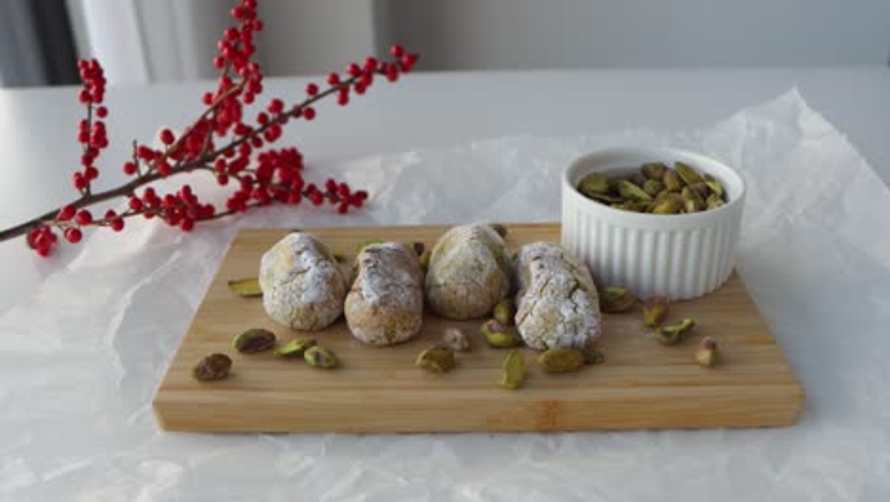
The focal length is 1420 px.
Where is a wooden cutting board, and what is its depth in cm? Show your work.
Pixel: (474, 373)
Opposite edges: (172, 367), (799, 385)
Size in pixels = √((799 - 172)² + (385 - 367)²) = 627 px
Physical size ≈ 27.8 cm
Depth = focal length · physical size / size in pixels = 1420 · 27.8 / 627 = 63.0 cm
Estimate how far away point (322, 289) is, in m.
0.67
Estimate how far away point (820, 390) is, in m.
0.65
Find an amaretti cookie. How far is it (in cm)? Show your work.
Pixel: (556, 299)
Opposite edges: (537, 242), (573, 347)
Size in pixels = √((573 - 537)² + (347 - 242)²) = 111 px
Physical size ≈ 5.0 cm
Depth = focal length · physical size / size in pixels = 1420 · 5.0 / 111 = 64.0 cm
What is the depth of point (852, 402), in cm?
64.2
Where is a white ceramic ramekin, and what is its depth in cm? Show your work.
Pixel: (653, 236)
Opposite edges: (563, 208), (735, 250)
Size in pixels = √((735 - 563)² + (250 - 208)²) = 177 px
Physical size ≈ 8.6 cm
Depth = focal length · physical size / size in pixels = 1420 · 8.6 / 177 = 69.0 cm
